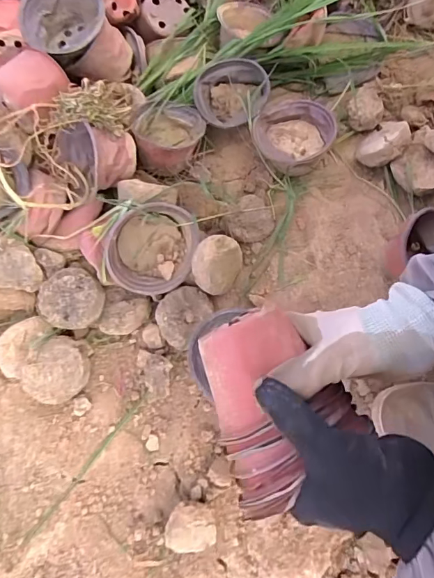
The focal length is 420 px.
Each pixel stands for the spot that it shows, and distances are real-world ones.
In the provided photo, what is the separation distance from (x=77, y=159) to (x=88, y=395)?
0.297 metres

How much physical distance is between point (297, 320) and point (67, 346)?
0.963ft

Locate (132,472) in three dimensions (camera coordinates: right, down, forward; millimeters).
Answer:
(-89, 194, 521)

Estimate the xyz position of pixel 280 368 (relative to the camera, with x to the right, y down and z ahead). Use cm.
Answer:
(4.7, 5.3, 31.0)

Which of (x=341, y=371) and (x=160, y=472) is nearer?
(x=341, y=371)

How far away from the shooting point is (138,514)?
508mm

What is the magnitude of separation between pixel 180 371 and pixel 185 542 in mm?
161

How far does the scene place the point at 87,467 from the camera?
1.741 feet

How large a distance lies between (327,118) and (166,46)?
27.0 cm

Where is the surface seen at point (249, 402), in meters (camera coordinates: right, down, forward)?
(0.026, 0.076, 0.315)

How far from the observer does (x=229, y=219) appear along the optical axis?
54.0cm

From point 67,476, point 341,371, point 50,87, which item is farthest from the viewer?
point 67,476

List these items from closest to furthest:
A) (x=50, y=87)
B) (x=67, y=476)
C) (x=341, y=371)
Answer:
1. (x=341, y=371)
2. (x=50, y=87)
3. (x=67, y=476)

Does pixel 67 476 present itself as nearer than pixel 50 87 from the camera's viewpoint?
No

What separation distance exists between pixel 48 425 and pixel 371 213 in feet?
1.569

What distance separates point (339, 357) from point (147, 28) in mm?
577

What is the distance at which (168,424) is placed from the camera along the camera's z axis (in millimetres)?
525

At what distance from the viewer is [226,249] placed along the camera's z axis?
504 millimetres

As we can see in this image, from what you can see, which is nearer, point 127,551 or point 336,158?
point 127,551

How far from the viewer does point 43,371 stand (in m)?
0.513

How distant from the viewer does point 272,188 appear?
0.569 m

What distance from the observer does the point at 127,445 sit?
525 millimetres

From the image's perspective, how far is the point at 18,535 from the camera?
1.715 ft
